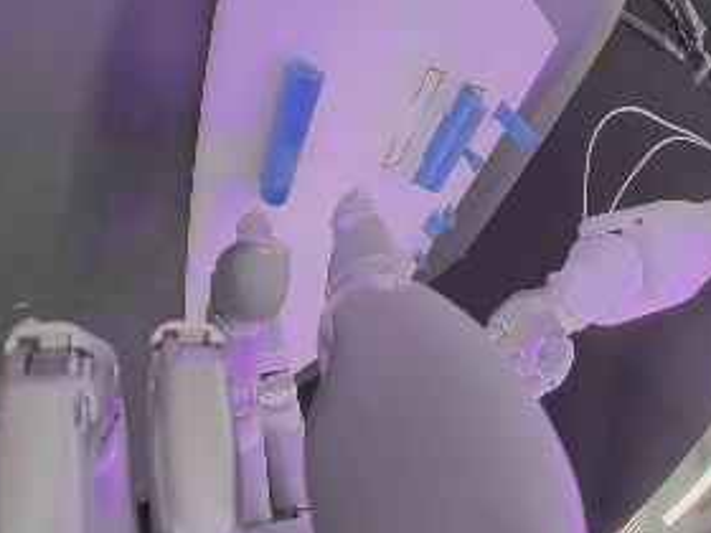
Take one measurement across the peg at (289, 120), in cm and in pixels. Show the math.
True span: about 5.1 cm
Opposite edges: (265, 202), (307, 64)
Apparent span = sqrt((307 - 265)^2 + (202 - 64)^2) = 144 px
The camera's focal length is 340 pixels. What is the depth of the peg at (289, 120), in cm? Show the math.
Distance = focal length * true span / apparent span = 340 * 5.1 / 144 = 12.0 cm
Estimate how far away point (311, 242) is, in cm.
22.0
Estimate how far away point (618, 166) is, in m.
0.540
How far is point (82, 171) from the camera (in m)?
0.091
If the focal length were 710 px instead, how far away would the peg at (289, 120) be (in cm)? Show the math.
Distance = focal length * true span / apparent span = 710 * 5.1 / 144 = 25.1 cm
